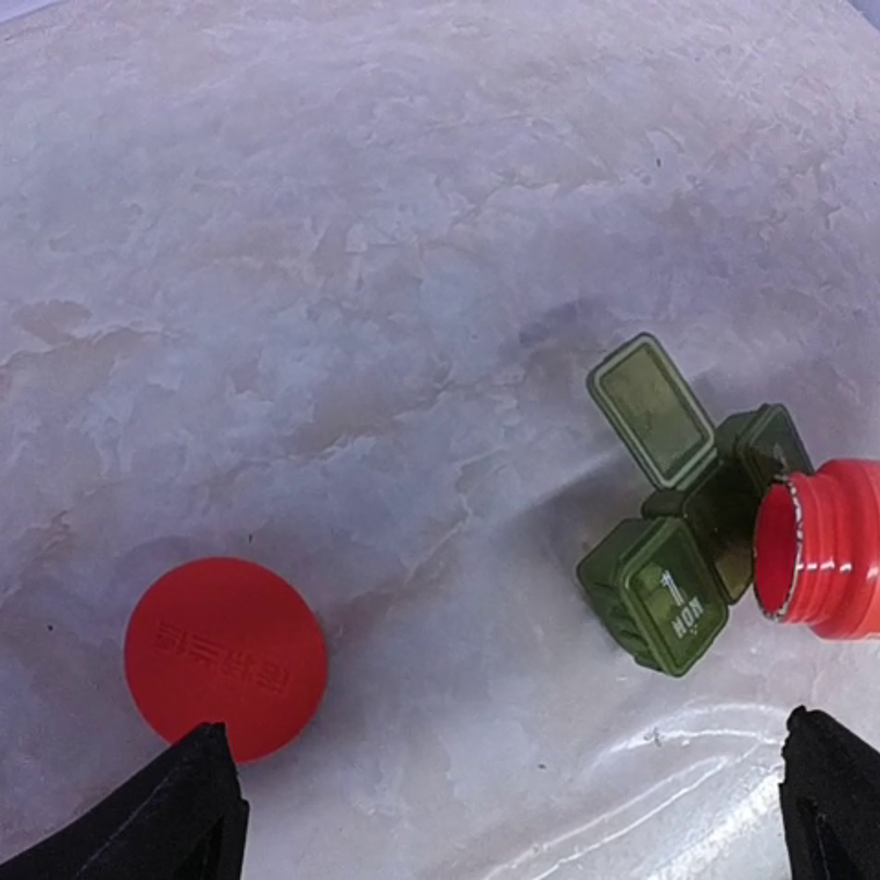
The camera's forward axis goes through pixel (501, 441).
What are the components, in cm, of the vector that starts at the fingertips and ends at the bottle? Use camera axes x right, y down, z forward. -> 8.9, -2.4, 4.7
